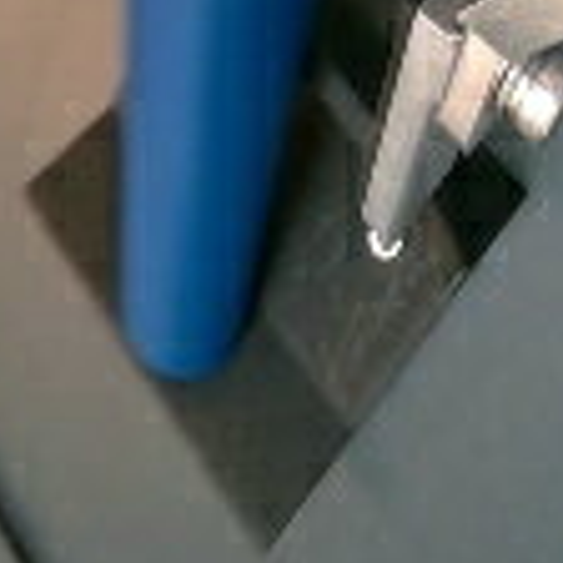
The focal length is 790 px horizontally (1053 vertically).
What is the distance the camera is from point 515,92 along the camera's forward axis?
0.357ft

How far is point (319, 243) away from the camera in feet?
0.832

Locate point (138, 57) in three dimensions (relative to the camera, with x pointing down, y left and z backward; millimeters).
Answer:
(-36, 31, -164)

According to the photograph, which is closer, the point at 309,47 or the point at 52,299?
the point at 309,47

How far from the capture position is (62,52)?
292 millimetres

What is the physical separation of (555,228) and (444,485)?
0.227 feet

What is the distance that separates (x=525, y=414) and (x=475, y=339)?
0.021m

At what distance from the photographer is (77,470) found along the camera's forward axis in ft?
1.062

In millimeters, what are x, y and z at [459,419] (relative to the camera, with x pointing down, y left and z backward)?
(30, -53, -253)

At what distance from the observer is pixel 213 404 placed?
25.5 centimetres

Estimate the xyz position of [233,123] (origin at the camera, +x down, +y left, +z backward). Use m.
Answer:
(-0.025, 0.010, -0.165)

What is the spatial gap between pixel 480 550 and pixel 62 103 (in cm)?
18.6

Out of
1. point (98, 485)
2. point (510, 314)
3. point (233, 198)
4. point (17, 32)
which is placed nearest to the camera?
point (233, 198)

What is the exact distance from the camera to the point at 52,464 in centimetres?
33.0

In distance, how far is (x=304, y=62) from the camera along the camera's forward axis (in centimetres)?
19.2

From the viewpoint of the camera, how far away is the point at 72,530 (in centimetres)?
33.0

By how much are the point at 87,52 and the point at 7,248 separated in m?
0.077

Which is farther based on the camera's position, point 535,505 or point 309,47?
point 535,505

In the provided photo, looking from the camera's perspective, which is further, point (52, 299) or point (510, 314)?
point (52, 299)

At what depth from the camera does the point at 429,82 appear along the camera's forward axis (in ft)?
0.370

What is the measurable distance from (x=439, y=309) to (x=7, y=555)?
205mm

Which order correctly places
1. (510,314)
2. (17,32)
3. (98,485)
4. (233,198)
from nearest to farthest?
(233,198) < (510,314) < (17,32) < (98,485)

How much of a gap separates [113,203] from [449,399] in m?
0.119
